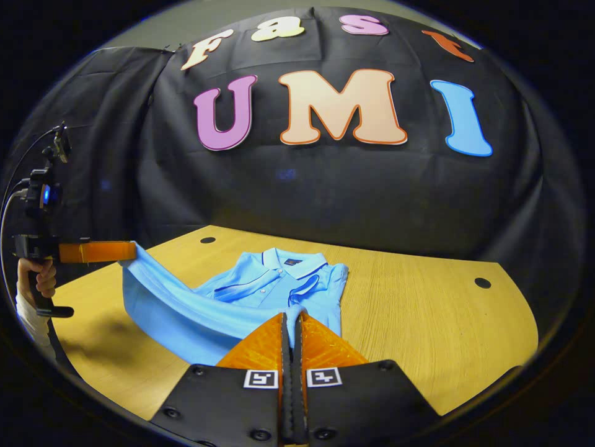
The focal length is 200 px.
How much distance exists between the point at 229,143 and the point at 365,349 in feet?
2.383

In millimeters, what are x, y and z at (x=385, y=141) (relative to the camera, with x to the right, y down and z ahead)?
(243, -257, 462)

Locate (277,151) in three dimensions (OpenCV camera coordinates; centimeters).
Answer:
(-5.9, -25.2, 57.4)

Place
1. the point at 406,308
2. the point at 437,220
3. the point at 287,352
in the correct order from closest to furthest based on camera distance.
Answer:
the point at 287,352
the point at 406,308
the point at 437,220

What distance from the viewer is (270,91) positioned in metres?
0.501

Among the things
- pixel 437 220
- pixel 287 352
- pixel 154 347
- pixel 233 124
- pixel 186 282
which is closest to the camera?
pixel 287 352

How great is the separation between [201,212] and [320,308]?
69.0 cm

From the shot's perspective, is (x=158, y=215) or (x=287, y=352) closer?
(x=287, y=352)

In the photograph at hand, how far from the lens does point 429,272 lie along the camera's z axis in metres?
0.414

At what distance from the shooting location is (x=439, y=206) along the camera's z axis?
1.507ft

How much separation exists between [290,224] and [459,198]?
0.554 metres

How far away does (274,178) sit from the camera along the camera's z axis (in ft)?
2.015

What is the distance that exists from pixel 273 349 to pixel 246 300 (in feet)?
0.952

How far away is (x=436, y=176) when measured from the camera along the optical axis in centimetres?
43.7

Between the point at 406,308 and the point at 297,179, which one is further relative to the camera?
the point at 297,179

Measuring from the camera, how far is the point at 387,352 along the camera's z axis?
21.2cm

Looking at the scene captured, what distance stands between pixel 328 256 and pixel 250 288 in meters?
0.255

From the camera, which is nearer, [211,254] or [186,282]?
[186,282]

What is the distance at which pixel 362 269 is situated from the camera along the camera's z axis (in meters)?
0.468

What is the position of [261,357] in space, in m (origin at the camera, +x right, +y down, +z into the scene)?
(-0.018, 0.077, 0.077)

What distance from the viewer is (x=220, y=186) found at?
69.4 cm

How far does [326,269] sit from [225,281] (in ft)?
0.797

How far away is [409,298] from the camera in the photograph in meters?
0.332
